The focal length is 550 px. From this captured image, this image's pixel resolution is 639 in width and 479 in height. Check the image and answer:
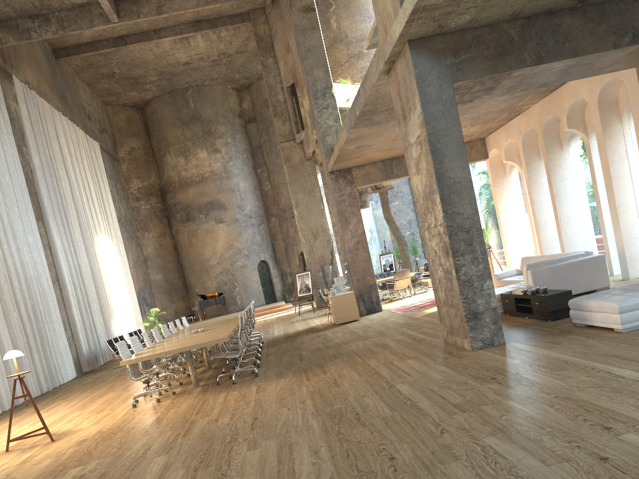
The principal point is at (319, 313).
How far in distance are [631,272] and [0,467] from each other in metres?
10.4

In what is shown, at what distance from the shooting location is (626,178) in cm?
985

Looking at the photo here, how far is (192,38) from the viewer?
21.9 metres

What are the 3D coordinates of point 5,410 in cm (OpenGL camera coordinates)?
(-623, -192, -1090)

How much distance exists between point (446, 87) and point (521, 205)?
24692 mm

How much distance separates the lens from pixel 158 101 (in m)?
27.0

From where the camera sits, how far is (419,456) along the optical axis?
379 centimetres

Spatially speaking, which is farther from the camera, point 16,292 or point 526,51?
point 16,292

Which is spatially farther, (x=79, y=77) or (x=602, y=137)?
(x=79, y=77)

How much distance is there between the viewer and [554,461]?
10.6 ft

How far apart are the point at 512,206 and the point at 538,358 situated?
1001cm

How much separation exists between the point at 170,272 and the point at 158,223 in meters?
2.54

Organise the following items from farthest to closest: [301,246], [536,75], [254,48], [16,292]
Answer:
[301,246]
[254,48]
[16,292]
[536,75]

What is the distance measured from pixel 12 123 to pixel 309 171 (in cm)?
1006

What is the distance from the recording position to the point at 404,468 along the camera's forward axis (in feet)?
11.9

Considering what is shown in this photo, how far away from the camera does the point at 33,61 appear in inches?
702

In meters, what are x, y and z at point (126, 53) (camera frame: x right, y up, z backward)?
(-7.69, 10.37, -21.84)

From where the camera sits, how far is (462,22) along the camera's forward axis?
6.39 metres

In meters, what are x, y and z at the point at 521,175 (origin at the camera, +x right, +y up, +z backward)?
(5.09, 3.47, -13.79)

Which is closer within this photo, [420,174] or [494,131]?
[420,174]

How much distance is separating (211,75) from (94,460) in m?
24.1

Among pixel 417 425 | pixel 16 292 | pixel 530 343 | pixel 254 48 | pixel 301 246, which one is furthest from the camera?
pixel 301 246

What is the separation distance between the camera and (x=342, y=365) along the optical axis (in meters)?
7.92
